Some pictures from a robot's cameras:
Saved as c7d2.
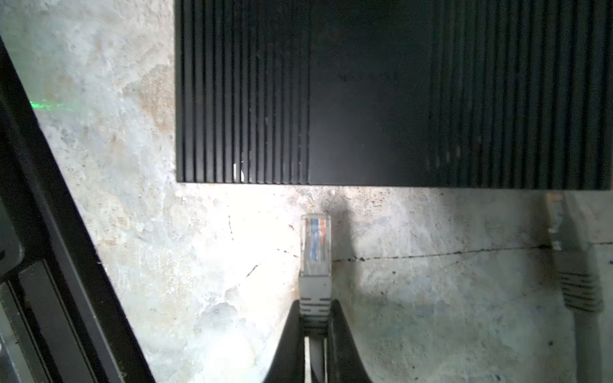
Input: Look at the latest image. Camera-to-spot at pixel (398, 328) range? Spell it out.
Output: four inches
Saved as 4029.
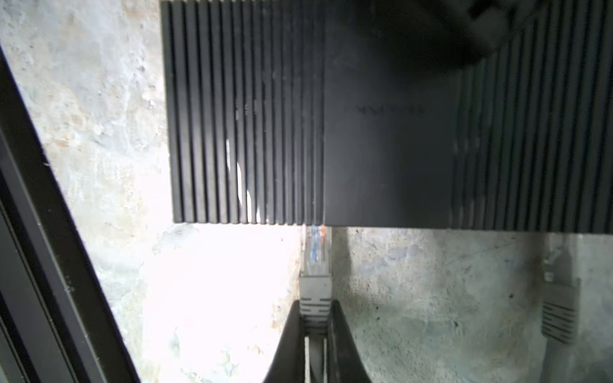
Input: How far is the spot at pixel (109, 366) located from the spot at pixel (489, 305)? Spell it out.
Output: seven inches
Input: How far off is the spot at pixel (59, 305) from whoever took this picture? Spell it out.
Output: four inches
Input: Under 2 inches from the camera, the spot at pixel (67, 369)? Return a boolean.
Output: false
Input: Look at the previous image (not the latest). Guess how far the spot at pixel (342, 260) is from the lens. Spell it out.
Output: four inches
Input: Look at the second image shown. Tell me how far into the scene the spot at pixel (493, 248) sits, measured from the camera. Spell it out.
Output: four inches
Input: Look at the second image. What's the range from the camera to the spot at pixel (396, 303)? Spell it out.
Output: four inches
